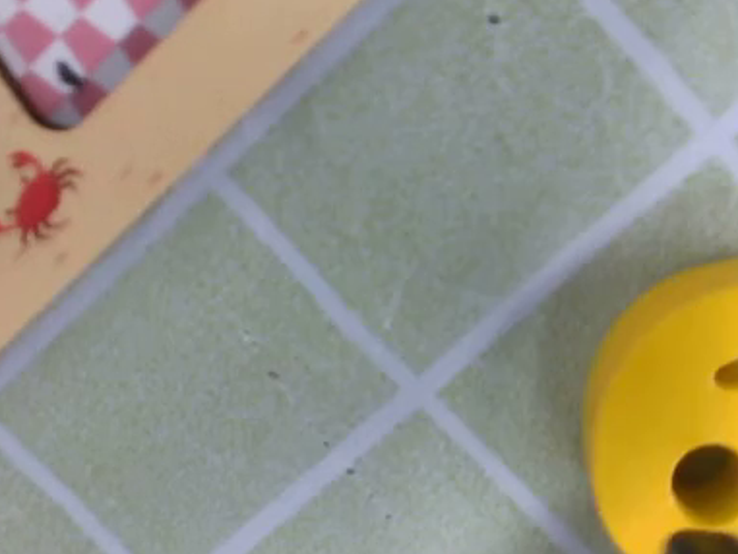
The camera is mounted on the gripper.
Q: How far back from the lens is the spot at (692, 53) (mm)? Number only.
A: 148
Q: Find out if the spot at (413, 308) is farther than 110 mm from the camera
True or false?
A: True.
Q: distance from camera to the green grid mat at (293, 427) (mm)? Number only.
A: 161
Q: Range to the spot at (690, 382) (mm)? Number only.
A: 146
